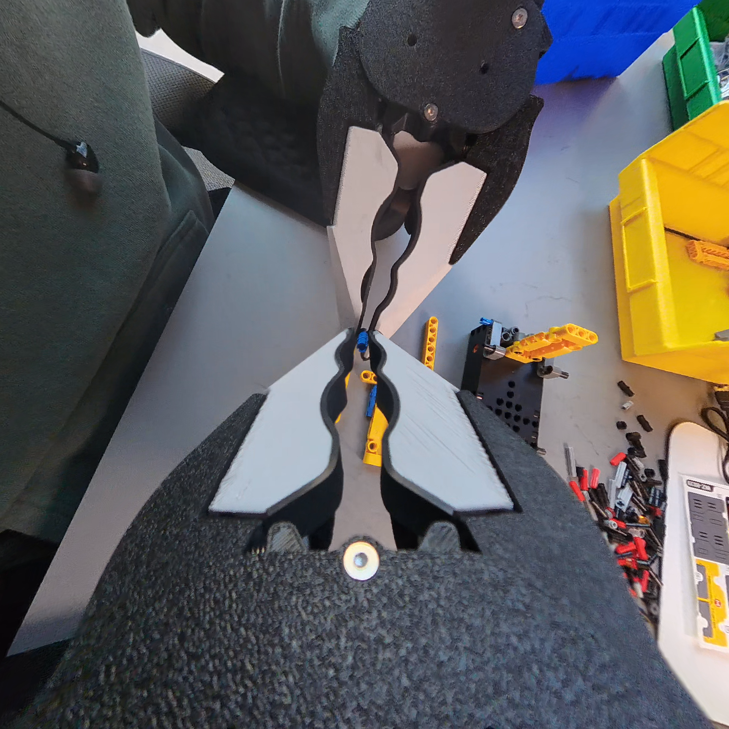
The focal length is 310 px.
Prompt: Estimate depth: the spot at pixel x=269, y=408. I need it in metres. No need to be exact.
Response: 0.09 metres

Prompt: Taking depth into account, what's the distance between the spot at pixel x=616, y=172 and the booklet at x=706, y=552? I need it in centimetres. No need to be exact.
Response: 40 centimetres

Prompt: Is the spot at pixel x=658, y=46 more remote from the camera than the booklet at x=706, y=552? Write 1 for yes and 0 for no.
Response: 1

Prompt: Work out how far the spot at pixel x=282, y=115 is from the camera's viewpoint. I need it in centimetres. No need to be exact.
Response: 24 centimetres

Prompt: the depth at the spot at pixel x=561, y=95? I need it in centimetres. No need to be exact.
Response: 37 centimetres

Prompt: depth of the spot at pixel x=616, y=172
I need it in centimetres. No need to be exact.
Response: 36 centimetres

